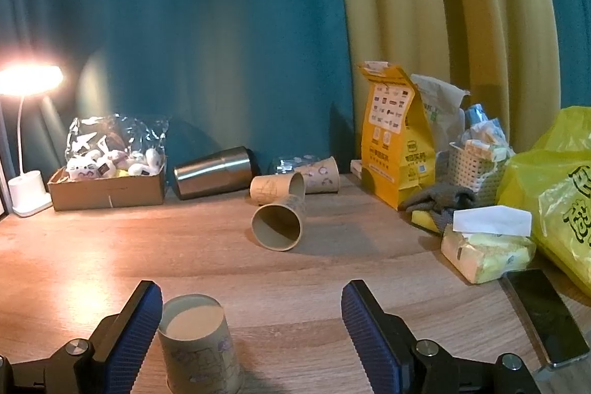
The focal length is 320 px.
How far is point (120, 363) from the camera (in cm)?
7.5
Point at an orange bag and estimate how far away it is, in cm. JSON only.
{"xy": [392, 145], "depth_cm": 51.0}
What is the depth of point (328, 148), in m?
0.711
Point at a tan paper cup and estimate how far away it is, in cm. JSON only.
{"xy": [200, 352], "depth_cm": 20.4}
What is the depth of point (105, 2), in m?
0.523
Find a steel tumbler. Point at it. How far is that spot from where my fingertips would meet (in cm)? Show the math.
Where the fingertips would meet: at (254, 286), depth ≈ 12.9 cm
Steel tumbler: at (213, 173), depth ≈ 62.3 cm
Forward = object depth - fingertip depth = 62.3 - 12.9 = 49.4 cm
Right of the fingertips ≈ -7.7 cm
Down from the fingertips ≈ -8.9 cm
Total distance = sqrt(forward^2 + right^2 + down^2) = sqrt(49.4^2 + (-7.7)^2 + (-8.9)^2) = 50.8 cm
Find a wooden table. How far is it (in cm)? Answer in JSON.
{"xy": [359, 270], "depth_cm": 39.0}
